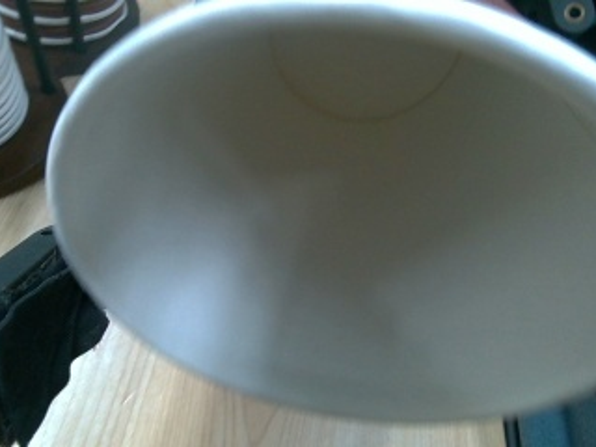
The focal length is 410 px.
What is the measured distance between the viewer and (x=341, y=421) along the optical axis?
0.192 meters

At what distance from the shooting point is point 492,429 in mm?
214

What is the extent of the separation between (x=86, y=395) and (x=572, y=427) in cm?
21.4

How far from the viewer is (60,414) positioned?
6.18 inches

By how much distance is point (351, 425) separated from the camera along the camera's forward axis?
0.192 metres

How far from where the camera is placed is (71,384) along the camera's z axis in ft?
0.535

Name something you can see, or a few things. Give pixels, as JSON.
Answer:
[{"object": "cup", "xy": [371, 213]}]

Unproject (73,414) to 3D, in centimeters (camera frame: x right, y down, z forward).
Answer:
(-9.3, 7.9, 15.8)

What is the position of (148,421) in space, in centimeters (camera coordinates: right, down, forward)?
(-6.4, 8.4, 16.6)

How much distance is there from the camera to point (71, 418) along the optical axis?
6.20 inches

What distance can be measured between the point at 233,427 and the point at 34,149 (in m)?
0.169

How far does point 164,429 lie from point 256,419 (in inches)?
1.57

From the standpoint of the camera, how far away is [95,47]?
0.791 feet

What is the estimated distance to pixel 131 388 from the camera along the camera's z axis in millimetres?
170

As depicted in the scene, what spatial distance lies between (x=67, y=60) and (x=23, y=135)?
0.064m
